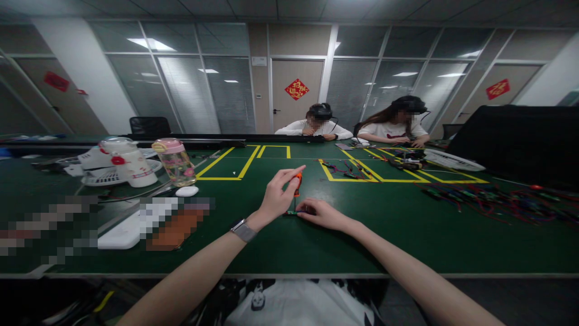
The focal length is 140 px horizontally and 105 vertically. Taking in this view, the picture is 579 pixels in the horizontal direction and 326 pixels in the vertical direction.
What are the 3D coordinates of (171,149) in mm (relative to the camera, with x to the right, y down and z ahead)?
(-346, -31, 420)

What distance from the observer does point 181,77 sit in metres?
2.862

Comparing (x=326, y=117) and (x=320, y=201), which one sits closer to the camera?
(x=320, y=201)

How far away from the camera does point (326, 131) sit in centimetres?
139.0

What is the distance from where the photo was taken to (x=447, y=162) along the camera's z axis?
704mm

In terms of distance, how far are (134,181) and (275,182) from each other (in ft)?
1.726

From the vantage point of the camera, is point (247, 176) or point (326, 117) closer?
point (247, 176)

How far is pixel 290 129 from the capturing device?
1.291 m

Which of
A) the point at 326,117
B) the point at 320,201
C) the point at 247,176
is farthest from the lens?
the point at 326,117

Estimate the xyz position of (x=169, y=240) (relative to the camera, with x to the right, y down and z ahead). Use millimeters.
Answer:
(-337, 319, 402)

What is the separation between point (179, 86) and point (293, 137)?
3.458m

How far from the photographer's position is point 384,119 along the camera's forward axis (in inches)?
53.32

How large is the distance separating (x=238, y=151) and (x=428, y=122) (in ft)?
17.488

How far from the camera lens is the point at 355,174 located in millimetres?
610

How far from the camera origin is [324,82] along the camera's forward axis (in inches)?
103.66

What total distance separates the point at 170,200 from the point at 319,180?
1.640 feet

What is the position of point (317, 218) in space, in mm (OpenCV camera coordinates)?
(72, 182, 314)

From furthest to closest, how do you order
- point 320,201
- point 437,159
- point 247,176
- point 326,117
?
point 326,117, point 437,159, point 247,176, point 320,201

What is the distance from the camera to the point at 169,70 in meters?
2.784

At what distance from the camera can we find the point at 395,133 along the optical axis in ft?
4.564

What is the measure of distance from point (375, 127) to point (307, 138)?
2.428ft

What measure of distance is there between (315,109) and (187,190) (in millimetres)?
1115
